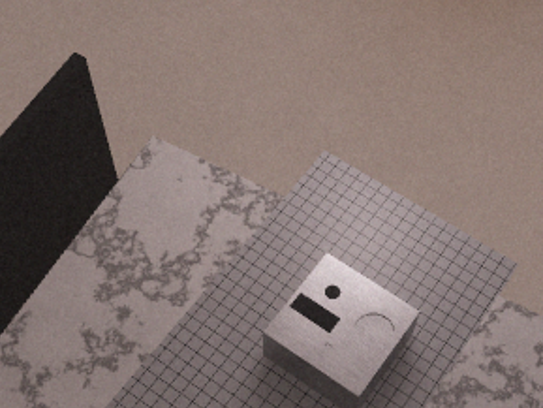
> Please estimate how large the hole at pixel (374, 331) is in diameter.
0.05 m
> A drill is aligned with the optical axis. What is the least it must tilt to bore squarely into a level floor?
32°
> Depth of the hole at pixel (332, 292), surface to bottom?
0.02 m
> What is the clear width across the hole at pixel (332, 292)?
0.02 m
